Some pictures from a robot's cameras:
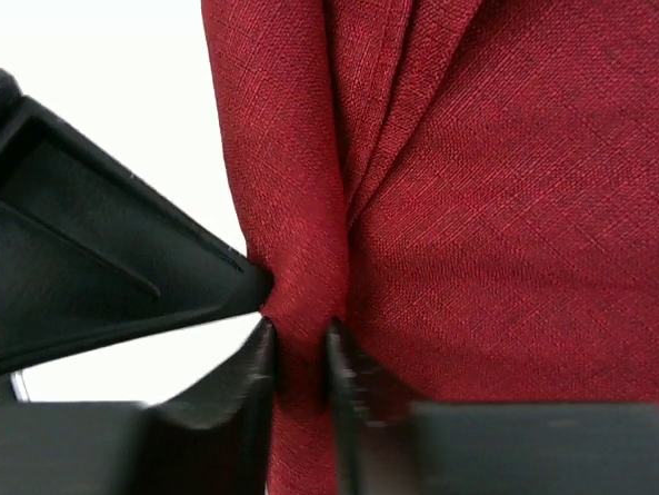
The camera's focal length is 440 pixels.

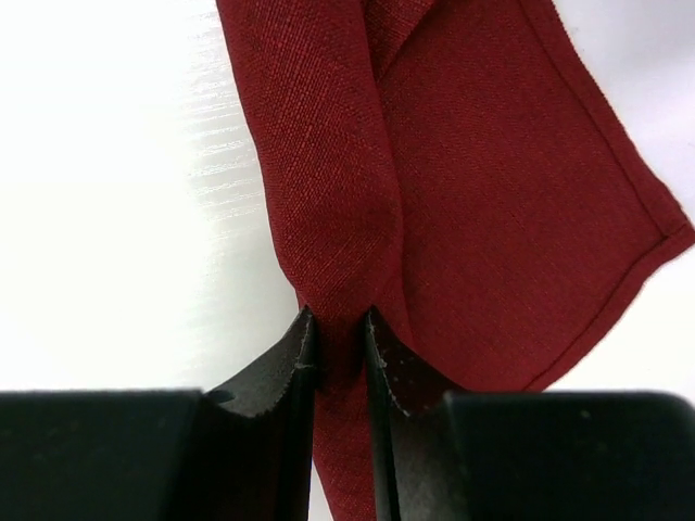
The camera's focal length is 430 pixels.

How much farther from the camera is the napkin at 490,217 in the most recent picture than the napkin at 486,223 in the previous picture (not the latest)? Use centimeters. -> 4.0
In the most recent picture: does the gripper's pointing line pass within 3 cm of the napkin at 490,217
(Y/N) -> N
